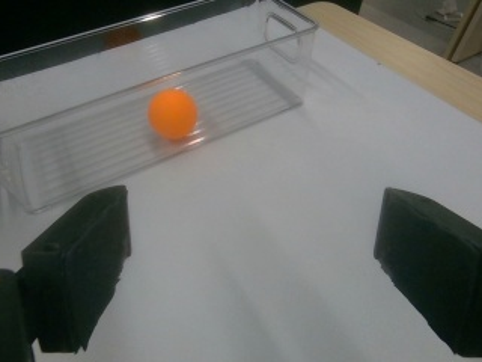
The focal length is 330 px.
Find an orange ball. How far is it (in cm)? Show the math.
Location: (172, 113)
Edge pixels: (154, 130), (190, 98)
Size in pixels = √((190 - 154)² + (130 - 98)²) = 48 px
Actual size ≈ 3.6 cm
Depth = focal length × actual size / size in pixels = 330 × 3.6 / 48 = 24.8 cm
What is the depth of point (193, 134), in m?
0.27
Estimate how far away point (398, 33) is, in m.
1.68
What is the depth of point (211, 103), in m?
0.25
